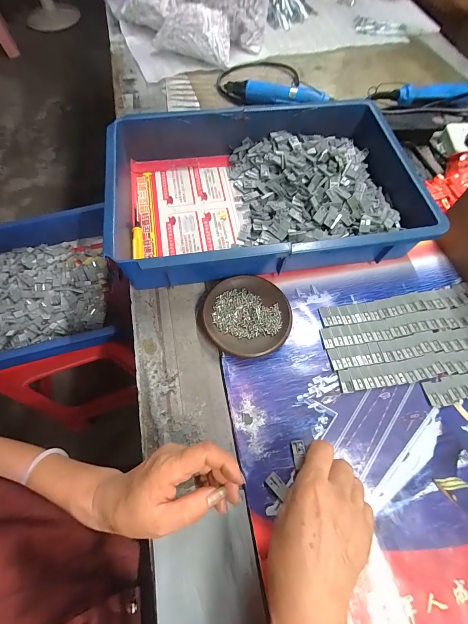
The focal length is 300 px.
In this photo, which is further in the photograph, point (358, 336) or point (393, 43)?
point (393, 43)

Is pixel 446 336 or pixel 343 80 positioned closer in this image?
pixel 446 336

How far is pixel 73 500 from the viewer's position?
0.891 ft

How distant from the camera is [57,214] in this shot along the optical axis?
1.907 feet

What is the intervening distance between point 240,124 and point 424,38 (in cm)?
65.5

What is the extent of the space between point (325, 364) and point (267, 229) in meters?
0.210

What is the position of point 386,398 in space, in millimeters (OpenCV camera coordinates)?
(184, 104, 356)

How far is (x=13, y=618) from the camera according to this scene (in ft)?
0.609

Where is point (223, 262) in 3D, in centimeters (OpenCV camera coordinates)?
(-1.2, -5.9, 35.0)

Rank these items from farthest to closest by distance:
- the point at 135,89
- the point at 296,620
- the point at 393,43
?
the point at 393,43 > the point at 135,89 > the point at 296,620

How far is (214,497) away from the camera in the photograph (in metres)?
0.263

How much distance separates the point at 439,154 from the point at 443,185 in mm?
129

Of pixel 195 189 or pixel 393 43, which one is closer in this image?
pixel 195 189

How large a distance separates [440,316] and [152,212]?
17.45 inches

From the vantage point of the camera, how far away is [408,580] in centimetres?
28.2

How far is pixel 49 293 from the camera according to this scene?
0.560m

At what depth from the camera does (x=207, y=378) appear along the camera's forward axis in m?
0.359

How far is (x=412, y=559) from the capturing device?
28.9 centimetres

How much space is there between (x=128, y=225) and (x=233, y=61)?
525 millimetres

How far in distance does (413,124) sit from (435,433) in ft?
1.768

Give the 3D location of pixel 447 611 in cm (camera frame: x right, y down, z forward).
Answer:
(19.8, 27.7, 27.3)

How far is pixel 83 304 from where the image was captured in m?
0.563

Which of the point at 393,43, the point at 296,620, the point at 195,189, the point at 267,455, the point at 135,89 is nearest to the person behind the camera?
the point at 296,620
